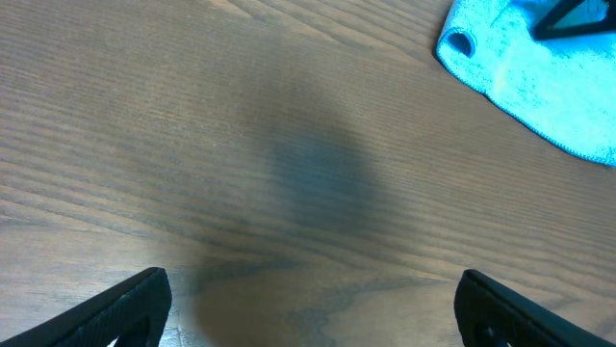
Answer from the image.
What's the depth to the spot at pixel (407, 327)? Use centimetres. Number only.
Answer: 20.0
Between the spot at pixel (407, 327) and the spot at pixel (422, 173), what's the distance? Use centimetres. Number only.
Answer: 10.9
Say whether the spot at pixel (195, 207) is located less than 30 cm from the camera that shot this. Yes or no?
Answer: Yes.
